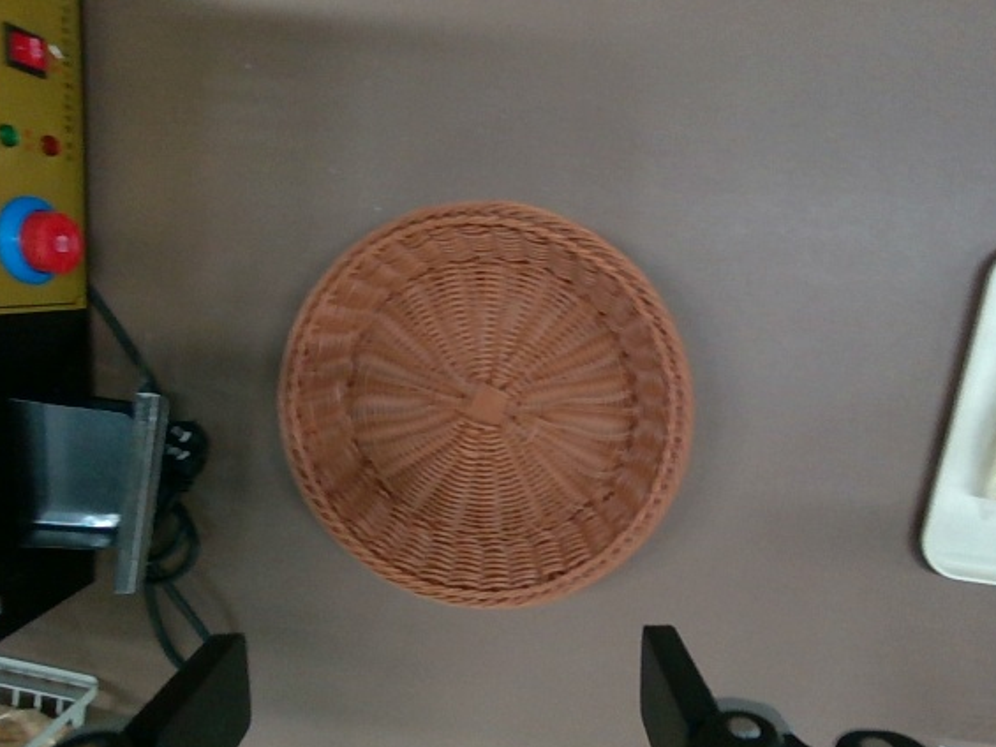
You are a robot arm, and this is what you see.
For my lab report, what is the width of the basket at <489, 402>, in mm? About 292 millimeters, judging by the image.
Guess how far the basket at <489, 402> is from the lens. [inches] Estimated at 20.5 inches.
